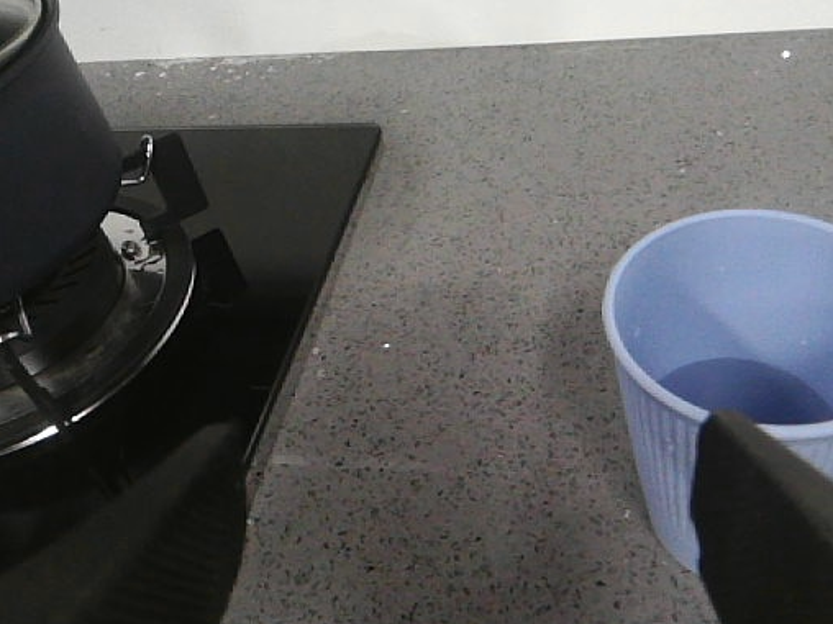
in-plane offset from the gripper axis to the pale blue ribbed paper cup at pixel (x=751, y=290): Right by 9.0 centimeters; down by 3.0 centimeters
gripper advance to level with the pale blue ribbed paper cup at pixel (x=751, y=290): 13.9 centimeters
